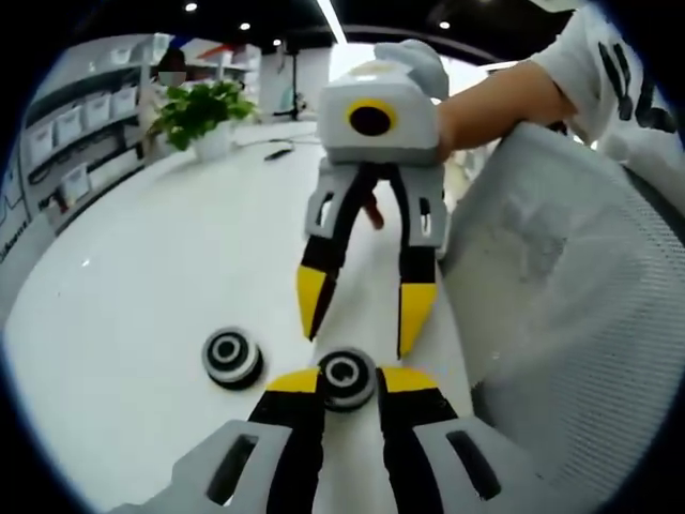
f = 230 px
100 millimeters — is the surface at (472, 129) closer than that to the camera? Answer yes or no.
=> No.
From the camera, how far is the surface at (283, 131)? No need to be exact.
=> 1047 millimeters.
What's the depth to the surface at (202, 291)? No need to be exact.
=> 187 millimeters.
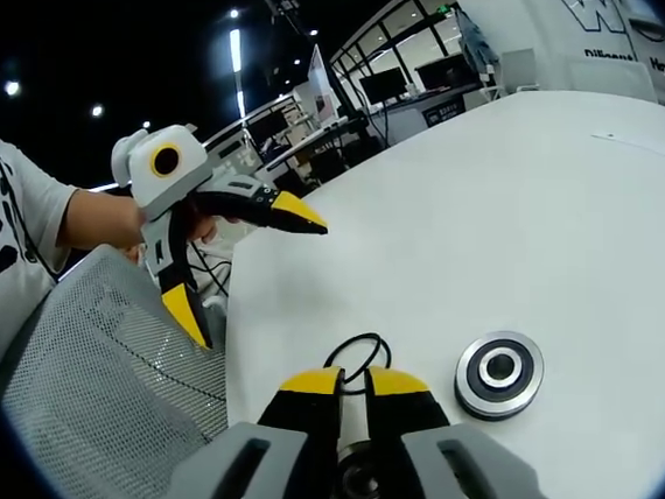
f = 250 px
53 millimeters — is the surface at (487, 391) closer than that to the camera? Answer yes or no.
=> No.
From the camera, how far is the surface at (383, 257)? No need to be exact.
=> 225 millimeters.
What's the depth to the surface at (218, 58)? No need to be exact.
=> 2396 millimeters.
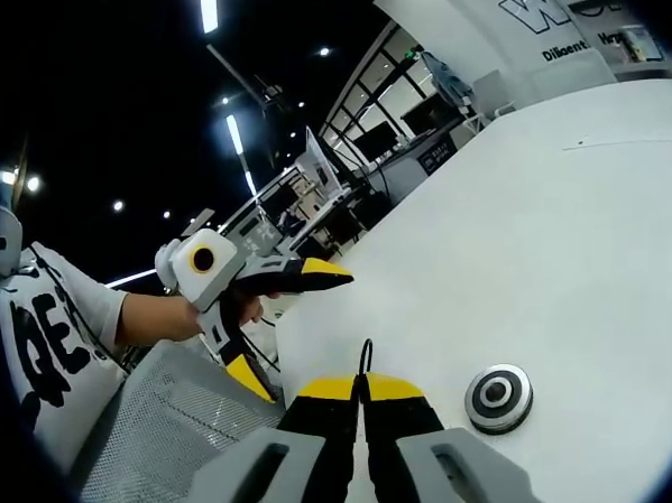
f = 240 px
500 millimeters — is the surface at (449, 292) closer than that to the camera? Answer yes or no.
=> Yes.
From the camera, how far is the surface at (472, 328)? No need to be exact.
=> 168 millimeters.
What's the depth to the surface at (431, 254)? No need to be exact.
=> 316 millimeters.
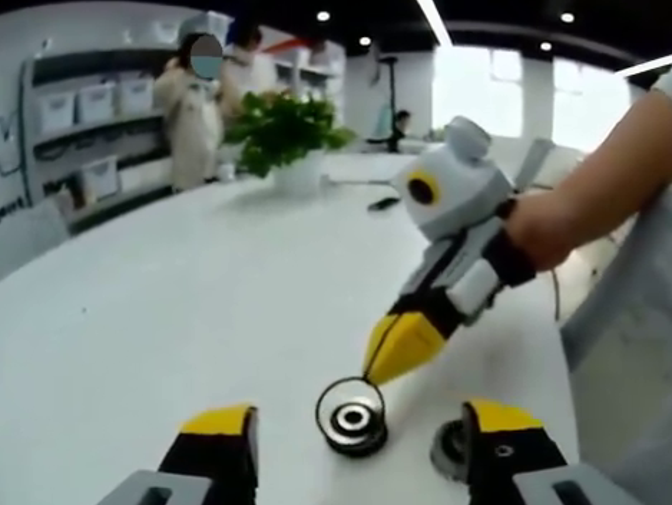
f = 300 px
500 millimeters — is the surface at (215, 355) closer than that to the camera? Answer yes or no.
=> Yes.
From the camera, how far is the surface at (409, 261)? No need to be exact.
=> 426 millimeters.
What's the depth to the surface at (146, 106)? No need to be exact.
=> 1746 millimeters.
